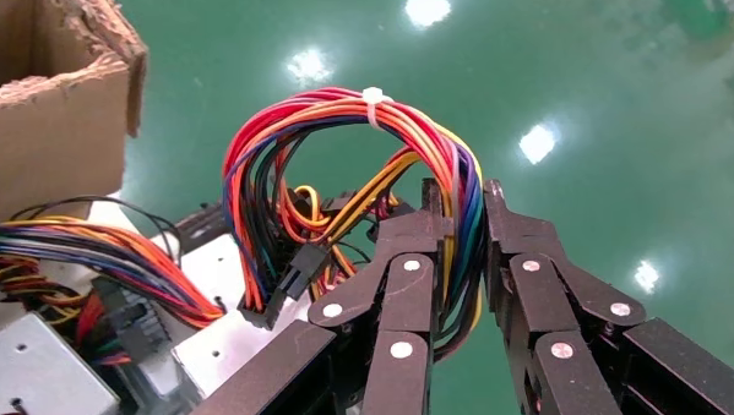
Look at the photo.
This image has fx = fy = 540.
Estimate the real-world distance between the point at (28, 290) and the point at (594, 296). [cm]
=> 33.3 cm
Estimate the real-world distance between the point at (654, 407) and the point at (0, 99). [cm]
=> 32.4 cm
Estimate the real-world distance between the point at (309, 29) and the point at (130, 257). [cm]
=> 162.3 cm
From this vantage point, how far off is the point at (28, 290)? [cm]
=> 33.1 cm
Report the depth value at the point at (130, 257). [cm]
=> 28.5 cm
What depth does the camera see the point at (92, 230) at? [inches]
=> 11.4 in
